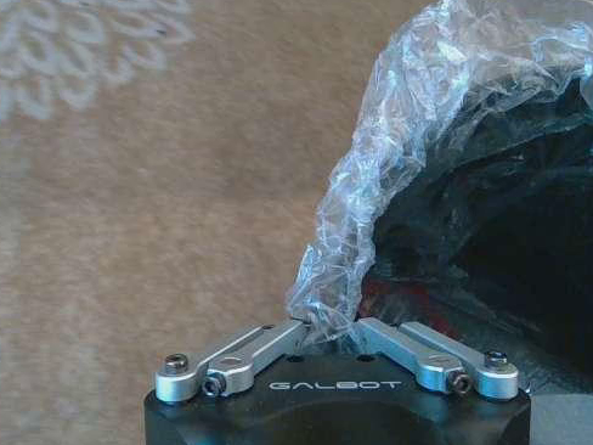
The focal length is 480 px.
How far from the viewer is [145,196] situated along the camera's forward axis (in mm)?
477

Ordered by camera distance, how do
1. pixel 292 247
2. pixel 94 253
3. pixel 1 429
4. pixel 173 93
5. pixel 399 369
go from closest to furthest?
pixel 399 369
pixel 1 429
pixel 94 253
pixel 292 247
pixel 173 93

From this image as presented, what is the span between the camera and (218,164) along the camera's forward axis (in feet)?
1.675

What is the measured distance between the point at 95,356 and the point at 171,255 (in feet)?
0.359

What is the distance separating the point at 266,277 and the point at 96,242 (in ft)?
0.536

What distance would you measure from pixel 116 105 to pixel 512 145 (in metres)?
0.432

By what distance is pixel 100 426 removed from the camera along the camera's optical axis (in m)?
0.388

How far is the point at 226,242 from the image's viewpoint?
18.83 inches

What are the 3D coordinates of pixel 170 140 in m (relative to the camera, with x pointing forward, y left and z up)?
(0.508, 0.134, 0.088)

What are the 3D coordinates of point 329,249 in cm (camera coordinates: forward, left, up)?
(17.9, -1.2, -1.0)

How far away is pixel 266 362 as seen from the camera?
0.514 feet

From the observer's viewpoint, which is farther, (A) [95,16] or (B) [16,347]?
(A) [95,16]

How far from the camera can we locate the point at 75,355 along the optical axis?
15.91 inches

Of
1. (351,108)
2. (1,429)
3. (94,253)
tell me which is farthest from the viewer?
(351,108)

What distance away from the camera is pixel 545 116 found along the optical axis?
0.626ft

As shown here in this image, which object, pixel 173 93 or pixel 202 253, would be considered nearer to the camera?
pixel 202 253

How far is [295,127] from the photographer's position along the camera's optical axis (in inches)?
21.91

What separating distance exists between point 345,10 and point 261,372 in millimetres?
619

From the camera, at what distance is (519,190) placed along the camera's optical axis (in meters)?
0.237

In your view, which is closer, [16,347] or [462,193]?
[462,193]

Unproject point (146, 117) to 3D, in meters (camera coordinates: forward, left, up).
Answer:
(0.512, 0.162, 0.114)

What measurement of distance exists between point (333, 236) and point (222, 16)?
511mm

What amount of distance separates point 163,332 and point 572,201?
33.8 centimetres
